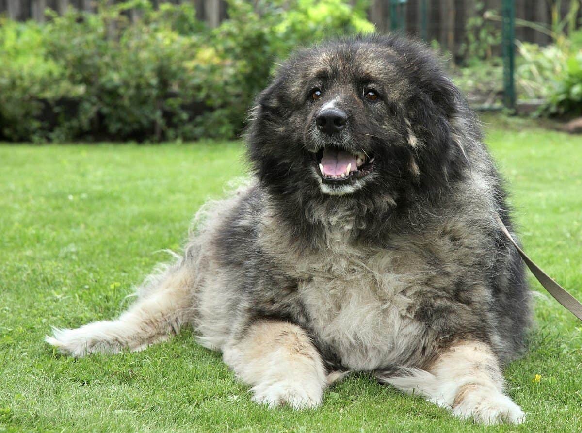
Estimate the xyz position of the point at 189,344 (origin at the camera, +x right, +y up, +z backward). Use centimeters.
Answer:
(-66, -84, -459)

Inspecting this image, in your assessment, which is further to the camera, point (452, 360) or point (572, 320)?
point (572, 320)

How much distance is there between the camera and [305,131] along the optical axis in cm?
389

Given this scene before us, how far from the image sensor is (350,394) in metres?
3.74

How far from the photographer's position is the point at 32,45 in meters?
15.3

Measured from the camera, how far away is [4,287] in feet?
17.8

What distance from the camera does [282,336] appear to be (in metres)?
3.85

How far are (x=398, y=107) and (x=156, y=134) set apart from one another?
35.6 ft

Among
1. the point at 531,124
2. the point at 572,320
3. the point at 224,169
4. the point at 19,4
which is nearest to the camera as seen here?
the point at 572,320

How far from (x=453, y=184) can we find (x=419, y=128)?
0.39 metres

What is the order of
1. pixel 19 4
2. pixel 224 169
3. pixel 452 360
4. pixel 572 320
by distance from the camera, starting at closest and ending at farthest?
1. pixel 452 360
2. pixel 572 320
3. pixel 224 169
4. pixel 19 4

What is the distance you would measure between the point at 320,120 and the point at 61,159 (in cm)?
903

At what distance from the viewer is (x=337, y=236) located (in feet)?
13.0

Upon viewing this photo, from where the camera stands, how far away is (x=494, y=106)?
1393cm

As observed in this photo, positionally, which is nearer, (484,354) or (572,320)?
(484,354)

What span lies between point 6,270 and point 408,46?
3788 millimetres

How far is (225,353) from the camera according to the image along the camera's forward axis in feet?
13.7

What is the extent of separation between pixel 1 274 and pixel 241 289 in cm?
249

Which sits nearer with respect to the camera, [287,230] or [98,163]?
[287,230]

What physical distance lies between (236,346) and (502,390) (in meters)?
1.48

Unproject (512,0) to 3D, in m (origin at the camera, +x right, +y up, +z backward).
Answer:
(4.22, 4.11, -13.43)

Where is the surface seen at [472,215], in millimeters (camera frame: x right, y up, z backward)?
(1028, 8, -3992)

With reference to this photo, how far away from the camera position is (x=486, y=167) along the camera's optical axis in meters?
4.23
